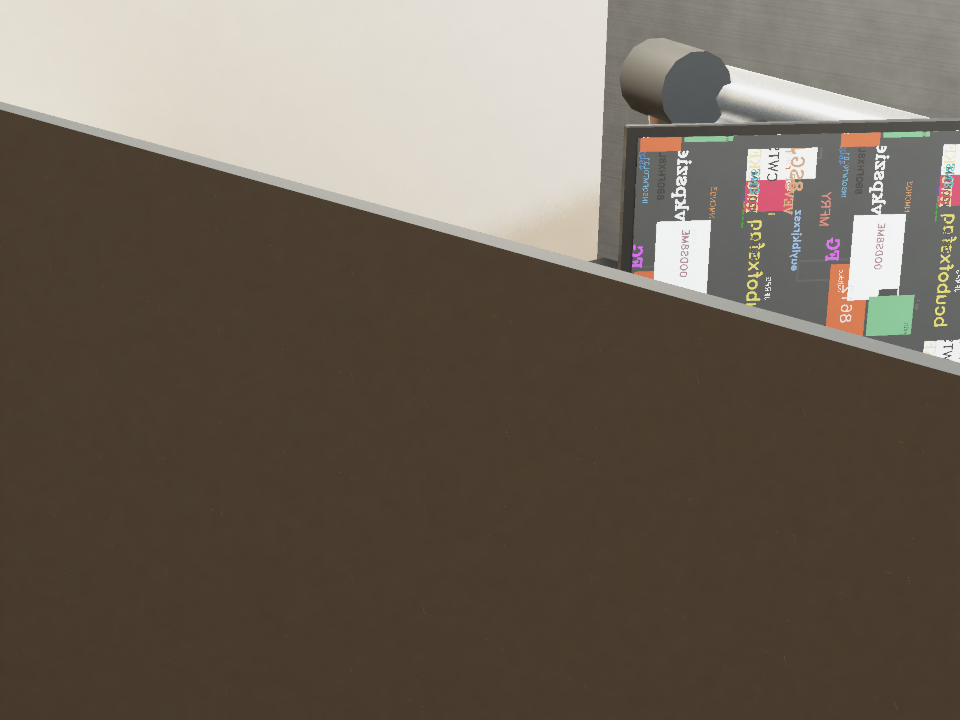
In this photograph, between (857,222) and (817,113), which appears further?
(817,113)

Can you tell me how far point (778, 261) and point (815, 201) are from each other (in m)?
0.056

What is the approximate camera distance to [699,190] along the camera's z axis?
1506mm

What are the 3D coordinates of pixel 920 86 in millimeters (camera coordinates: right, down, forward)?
(535, -332, 2345)

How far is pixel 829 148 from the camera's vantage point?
4.981ft

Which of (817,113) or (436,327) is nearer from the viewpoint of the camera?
(436,327)

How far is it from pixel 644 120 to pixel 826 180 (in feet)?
3.806

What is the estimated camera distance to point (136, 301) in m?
1.593

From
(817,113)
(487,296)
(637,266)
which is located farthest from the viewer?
(817,113)

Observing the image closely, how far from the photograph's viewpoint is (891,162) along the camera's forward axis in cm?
153.3

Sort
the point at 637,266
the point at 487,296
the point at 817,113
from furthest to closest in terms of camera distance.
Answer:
the point at 817,113 → the point at 637,266 → the point at 487,296

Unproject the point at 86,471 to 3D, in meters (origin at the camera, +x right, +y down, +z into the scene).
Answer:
(-0.348, 0.099, 1.705)

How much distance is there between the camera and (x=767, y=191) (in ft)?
4.982

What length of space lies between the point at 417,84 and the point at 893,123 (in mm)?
4557

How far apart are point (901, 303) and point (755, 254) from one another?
0.137m

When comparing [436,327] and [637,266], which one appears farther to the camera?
[637,266]

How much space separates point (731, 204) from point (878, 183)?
4.85 inches

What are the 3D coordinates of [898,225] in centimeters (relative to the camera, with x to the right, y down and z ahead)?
(33.6, -10.8, 155.2)

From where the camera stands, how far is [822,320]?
1564 mm

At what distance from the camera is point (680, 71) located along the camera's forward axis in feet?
5.944

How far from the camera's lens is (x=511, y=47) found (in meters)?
5.791

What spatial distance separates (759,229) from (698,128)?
0.099 m

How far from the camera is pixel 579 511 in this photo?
1.270 m
